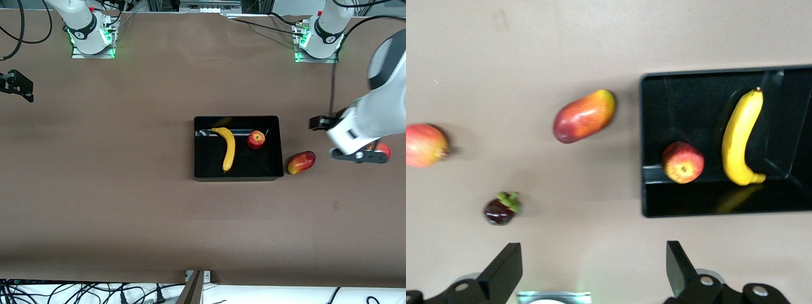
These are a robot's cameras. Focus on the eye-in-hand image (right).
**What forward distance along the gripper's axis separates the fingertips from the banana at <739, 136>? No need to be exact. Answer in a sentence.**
Along where the gripper points, the separation between its tips and the banana at <739, 136> is 28 cm.

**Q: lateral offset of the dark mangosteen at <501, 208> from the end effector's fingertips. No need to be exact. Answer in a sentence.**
I need to move sideways to line up with the dark mangosteen at <501, 208>, and the move is 21 cm to the left.

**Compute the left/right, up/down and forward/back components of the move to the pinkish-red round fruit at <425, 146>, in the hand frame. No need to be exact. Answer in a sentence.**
My fingers reach the pinkish-red round fruit at <425, 146> once I move 31 cm to the left, 5 cm up and 27 cm forward.

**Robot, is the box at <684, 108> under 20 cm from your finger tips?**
No.

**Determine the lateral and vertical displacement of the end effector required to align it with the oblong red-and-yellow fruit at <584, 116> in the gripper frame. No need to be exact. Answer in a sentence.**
Aligning the claw with the oblong red-and-yellow fruit at <584, 116> in the tool frame takes 3 cm to the left and 10 cm up.

